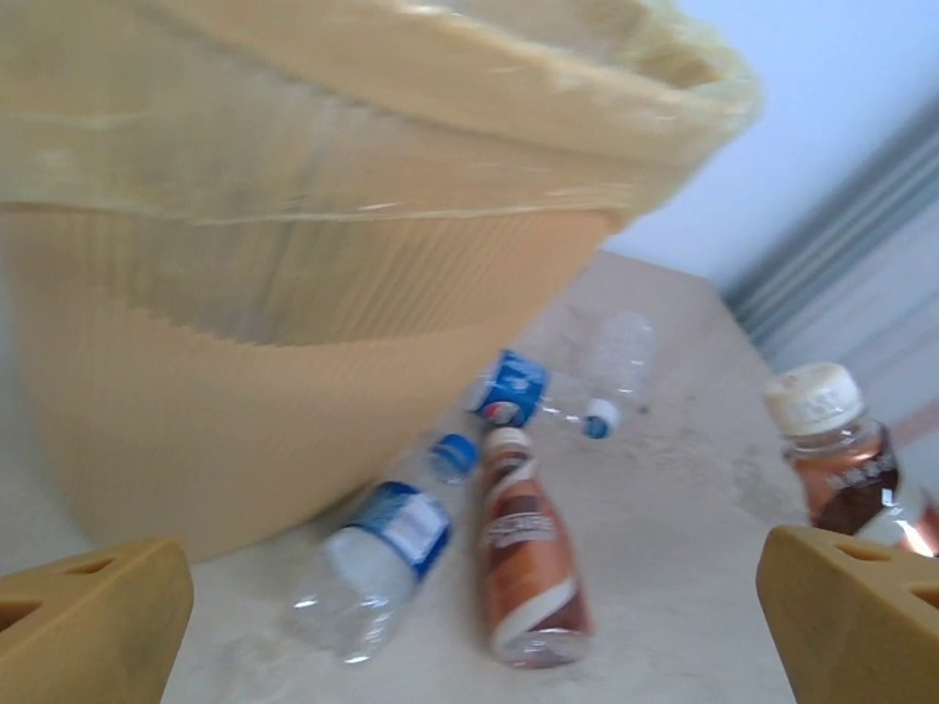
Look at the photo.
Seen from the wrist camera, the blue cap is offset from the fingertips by 0.11 metres right.
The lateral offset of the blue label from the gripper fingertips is 0.03 metres left.
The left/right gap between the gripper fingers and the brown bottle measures 0.04 metres right.
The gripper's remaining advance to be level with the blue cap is 0.34 metres.
